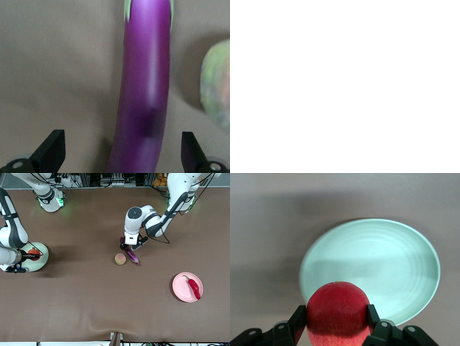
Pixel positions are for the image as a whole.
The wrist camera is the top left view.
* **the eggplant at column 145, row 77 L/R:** right
